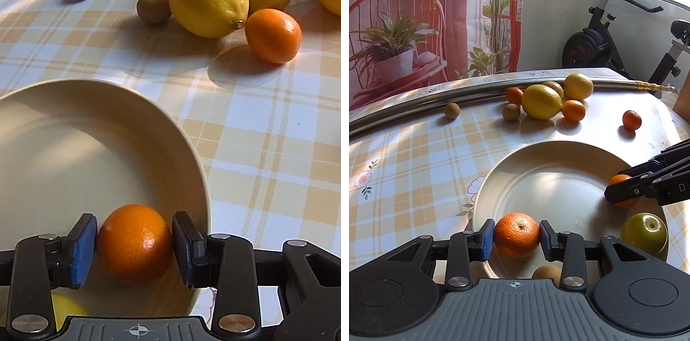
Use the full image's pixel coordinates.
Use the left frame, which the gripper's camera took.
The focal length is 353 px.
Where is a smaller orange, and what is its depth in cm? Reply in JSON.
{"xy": [134, 233], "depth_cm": 12.8}
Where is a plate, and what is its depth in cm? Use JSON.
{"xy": [66, 139], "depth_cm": 22.9}
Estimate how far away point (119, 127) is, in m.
0.215
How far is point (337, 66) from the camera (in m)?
0.213
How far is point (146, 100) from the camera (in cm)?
19.7
